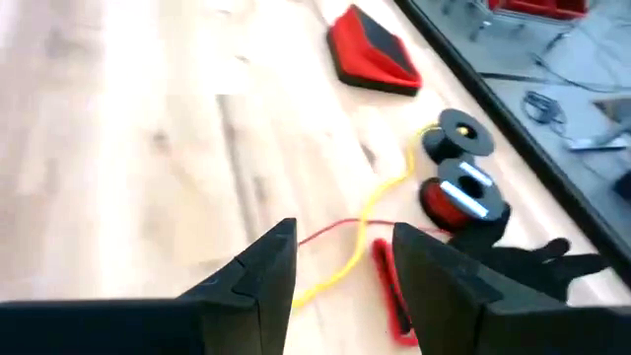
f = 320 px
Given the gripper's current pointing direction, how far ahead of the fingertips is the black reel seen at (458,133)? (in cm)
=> 23.4 centimetres
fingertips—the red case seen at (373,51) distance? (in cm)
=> 30.3 centimetres
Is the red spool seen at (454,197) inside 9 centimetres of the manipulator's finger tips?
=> no
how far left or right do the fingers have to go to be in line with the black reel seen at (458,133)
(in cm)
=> right: 13.8 centimetres
